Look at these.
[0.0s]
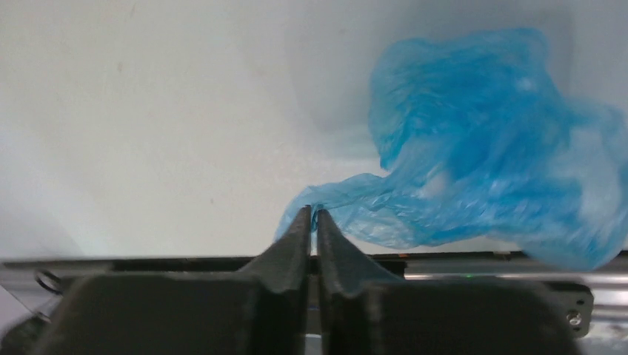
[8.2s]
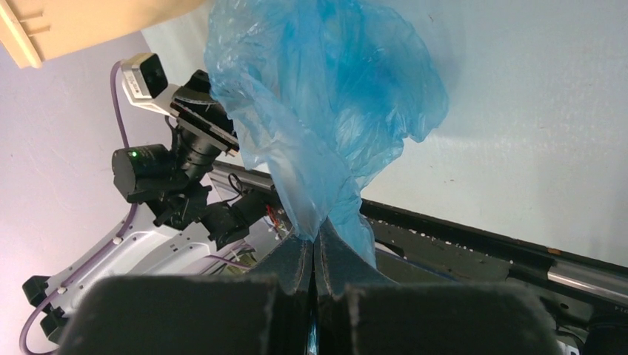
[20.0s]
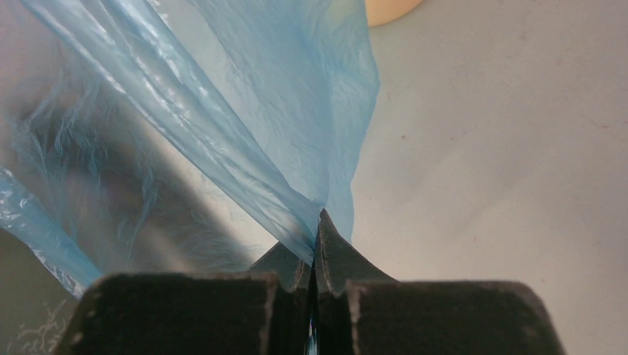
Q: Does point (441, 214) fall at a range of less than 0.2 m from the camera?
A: nope
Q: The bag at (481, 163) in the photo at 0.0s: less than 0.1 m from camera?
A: nope
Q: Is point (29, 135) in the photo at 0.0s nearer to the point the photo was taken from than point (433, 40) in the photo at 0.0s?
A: nope
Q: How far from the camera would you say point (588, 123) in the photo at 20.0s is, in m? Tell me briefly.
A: It's about 0.353 m away.
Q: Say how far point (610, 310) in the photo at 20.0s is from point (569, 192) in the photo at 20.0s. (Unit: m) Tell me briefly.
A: Best guess: 0.121 m.
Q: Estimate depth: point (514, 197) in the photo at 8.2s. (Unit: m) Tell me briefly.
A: Somewhere near 0.280 m.
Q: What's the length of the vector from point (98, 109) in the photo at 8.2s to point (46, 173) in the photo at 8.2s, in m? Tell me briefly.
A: Looks like 0.183 m.
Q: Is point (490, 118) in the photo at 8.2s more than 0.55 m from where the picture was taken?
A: nope
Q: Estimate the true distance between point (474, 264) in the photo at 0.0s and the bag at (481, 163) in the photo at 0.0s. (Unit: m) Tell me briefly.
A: I get 0.156 m.
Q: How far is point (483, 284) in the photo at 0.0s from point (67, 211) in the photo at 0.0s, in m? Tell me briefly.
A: 0.573 m or so.
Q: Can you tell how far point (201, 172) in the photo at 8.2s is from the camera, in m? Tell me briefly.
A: It's roughly 0.433 m from the lens.
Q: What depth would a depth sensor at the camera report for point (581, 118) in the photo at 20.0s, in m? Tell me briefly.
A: I'd estimate 0.355 m.
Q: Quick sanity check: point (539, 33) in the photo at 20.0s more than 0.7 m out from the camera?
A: nope
